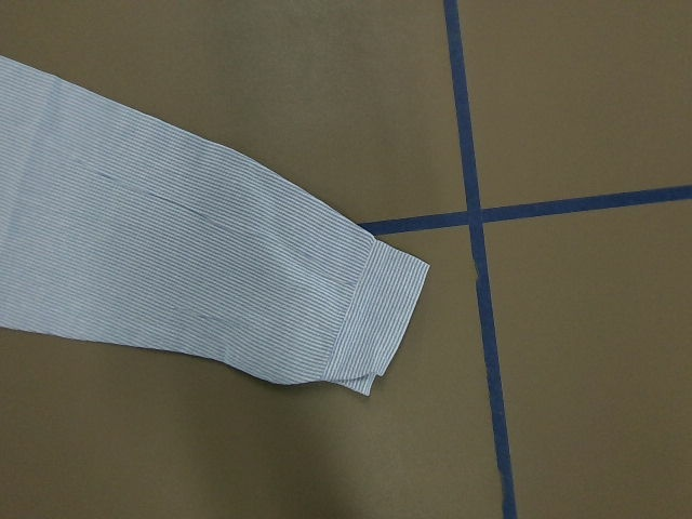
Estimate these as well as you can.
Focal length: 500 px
Distance of pixel (207, 349) relative to pixel (18, 132) (m)?
About 0.20 m, straight-line.
How far does pixel (18, 132) lie from the point of view of this shot (m)?
The camera is 0.35 m from pixel (18, 132).
What's the distance to pixel (638, 154) from the camera position (m)?
Somewhere near 0.36 m.
Estimate how far from the lens pixel (408, 498) is. Report lengths in m.
Pixel (408, 498) sits about 0.35 m away.
